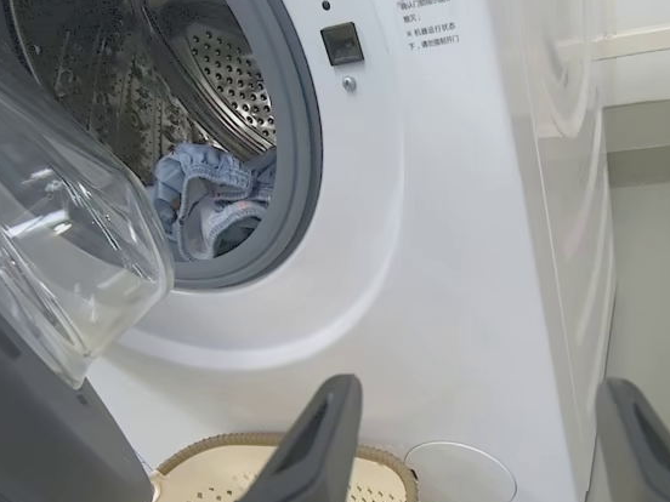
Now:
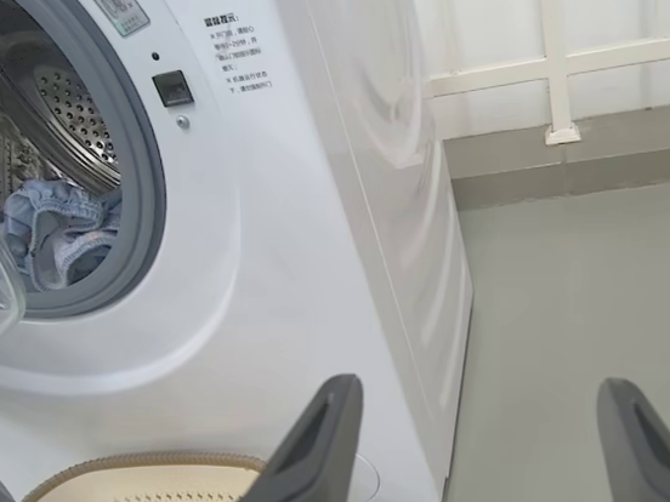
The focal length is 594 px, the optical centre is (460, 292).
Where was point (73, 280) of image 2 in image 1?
[220, 252]
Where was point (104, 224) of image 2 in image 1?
[253, 194]
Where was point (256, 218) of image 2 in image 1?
[422, 195]
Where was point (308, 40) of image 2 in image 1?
out of view
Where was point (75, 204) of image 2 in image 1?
[226, 171]
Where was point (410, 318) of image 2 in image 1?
[572, 313]
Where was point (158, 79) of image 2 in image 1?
[326, 32]
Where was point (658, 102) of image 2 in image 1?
out of view
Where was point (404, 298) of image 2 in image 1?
[568, 291]
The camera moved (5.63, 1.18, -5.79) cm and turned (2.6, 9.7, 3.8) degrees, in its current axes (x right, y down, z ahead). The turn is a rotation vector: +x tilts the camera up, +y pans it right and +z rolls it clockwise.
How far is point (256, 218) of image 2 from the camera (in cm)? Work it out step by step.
Same point in image 1: (422, 195)
Lens distortion: small
With the camera's turn undone = (422, 195) rotated by (-2.6, -9.7, -3.8) degrees = (314, 227)
Shift in x = 314 - 256 = 58 px
Pixels from centre = 314 - 460 = -146 px
Depth = (focal length · move right - pixels from centre · move ahead) / shift = (594 · 5.63 - (-146) · (-5.79)) / 58 = (3344.22 - 845.34) / 58 = 2498.88 / 58 = 43.1 cm
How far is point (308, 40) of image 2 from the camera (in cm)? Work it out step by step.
Same point in image 1: out of view, so can't triangulate
Depth ≈ 38.4 cm
